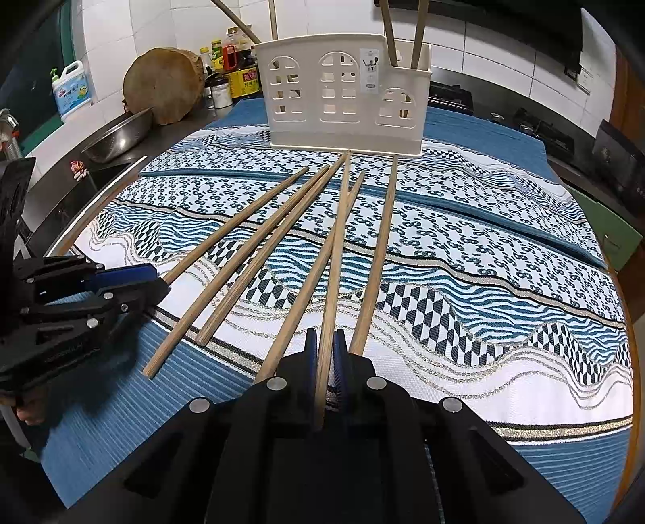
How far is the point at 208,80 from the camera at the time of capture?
0.557 metres

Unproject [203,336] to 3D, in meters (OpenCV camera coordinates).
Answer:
(-0.070, 0.037, 0.133)

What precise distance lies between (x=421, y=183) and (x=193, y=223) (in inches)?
8.63

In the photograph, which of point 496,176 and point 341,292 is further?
point 496,176

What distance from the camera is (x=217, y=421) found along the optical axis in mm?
62

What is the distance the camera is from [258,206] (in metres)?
0.207

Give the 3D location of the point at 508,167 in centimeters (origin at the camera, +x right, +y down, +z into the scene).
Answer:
(25.9, -14.8, 24.8)

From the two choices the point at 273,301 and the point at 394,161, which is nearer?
the point at 273,301

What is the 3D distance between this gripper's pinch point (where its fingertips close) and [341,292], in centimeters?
3.5

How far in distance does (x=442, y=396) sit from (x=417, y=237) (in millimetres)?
113

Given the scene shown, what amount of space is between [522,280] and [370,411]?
0.160m

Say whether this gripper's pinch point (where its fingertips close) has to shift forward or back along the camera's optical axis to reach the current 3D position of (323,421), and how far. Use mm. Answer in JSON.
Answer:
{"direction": "back", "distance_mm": 23}

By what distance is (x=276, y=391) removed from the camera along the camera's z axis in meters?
0.073

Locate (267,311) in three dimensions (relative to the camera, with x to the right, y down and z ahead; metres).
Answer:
(-0.032, 0.022, 0.144)

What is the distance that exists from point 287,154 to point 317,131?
45mm

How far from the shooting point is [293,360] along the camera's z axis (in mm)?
93

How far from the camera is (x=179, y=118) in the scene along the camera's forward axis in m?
0.597

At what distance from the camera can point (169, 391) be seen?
114 millimetres

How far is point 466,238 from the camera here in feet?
0.560

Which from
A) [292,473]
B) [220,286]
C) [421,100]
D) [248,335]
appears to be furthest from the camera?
[421,100]

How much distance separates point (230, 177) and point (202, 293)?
0.509ft

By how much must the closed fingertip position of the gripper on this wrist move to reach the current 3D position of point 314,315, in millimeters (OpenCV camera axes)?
(-5, -13, 11)

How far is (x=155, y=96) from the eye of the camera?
524mm

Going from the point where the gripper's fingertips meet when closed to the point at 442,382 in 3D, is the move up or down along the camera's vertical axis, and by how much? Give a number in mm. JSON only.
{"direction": "down", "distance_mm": 20}

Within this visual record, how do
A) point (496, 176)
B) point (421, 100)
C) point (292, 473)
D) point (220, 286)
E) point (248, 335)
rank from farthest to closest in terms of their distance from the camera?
1. point (496, 176)
2. point (421, 100)
3. point (220, 286)
4. point (248, 335)
5. point (292, 473)

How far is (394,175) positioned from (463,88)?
36.85 inches

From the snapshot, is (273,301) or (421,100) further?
(421,100)
